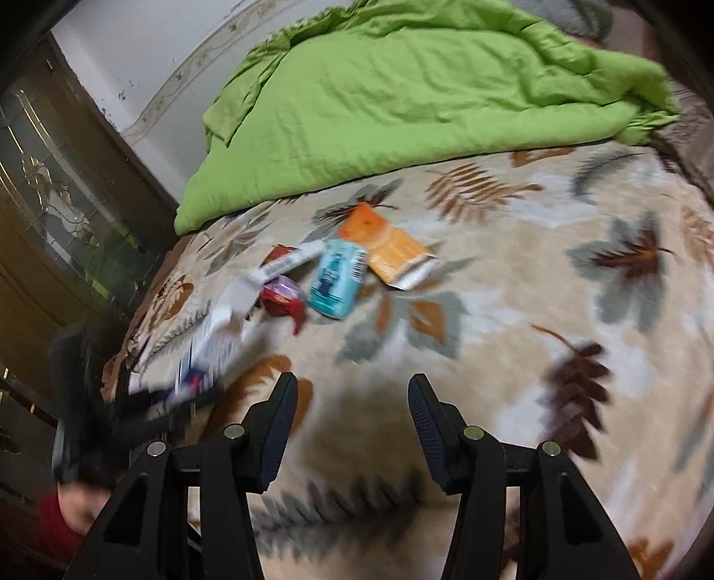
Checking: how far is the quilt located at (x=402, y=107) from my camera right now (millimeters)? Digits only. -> 388
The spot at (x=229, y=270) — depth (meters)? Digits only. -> 0.422
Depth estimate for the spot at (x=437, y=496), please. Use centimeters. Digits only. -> 13.9
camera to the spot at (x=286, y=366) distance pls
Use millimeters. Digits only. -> 263
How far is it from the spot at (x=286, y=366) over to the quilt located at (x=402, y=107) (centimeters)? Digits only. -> 46.2
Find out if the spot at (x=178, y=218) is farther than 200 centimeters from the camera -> no
